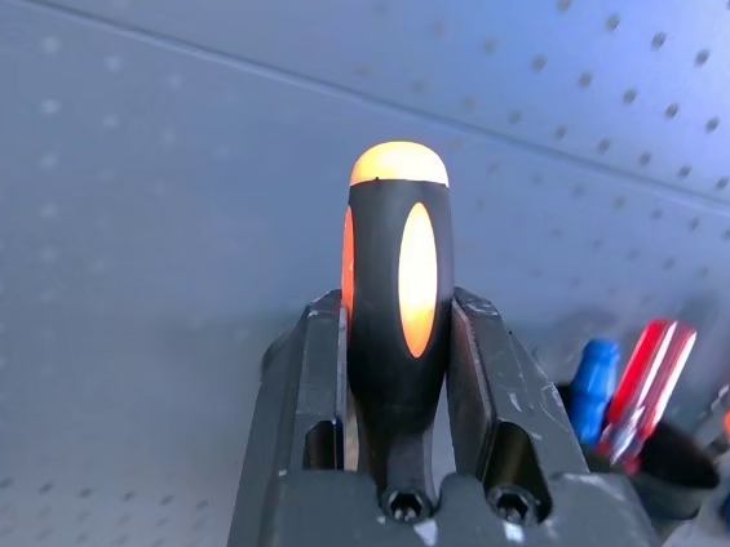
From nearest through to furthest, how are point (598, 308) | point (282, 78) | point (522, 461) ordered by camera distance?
point (522, 461) → point (282, 78) → point (598, 308)

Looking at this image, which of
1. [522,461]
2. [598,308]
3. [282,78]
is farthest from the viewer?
[598,308]

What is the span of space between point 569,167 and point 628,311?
0.105 metres

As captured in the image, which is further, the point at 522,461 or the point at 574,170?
the point at 574,170

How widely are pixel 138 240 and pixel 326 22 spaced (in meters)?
0.134

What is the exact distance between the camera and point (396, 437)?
0.371 ft

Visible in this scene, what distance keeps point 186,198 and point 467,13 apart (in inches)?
5.91

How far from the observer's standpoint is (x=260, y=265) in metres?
0.261

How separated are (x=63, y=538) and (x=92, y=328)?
17.6 centimetres

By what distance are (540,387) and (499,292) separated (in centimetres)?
20.4

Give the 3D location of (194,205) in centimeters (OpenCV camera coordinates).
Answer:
(-8.1, -3.2, 24.3)

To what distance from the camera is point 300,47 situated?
0.715ft

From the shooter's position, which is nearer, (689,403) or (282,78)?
(282,78)

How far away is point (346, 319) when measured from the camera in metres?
0.112

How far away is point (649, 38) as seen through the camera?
0.766 ft

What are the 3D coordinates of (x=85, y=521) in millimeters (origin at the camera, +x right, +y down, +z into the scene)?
(-185, 165, 332)

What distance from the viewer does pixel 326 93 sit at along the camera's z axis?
22.8 centimetres

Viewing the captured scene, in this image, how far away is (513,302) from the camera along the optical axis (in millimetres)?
291

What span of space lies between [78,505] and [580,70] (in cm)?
38.5

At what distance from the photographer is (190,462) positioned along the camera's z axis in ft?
1.046

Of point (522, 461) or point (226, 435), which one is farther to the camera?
point (226, 435)

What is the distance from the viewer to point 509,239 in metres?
0.272

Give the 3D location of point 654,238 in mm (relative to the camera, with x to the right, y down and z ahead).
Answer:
(160, -20, 283)
